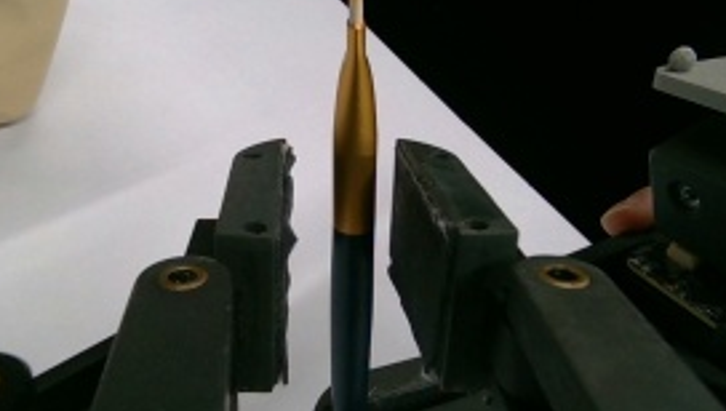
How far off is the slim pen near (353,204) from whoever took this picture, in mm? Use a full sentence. The slim pen near (353,204) sits 102 millimetres from the camera.
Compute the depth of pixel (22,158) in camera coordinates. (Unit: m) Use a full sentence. Looking through the camera, pixel (22,158) is about 0.233 metres away.
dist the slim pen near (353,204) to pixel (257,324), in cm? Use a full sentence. A string stretched from the slim pen near (353,204) to pixel (257,324) would measure 2.9 centimetres.
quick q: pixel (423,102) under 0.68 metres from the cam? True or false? true
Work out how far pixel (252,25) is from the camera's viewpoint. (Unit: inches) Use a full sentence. Along the camera's viewing axis, pixel (252,25) is 15.8 inches out.
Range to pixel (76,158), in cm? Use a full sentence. Along the camera's viewing axis, pixel (76,158) is 24.9 centimetres out.
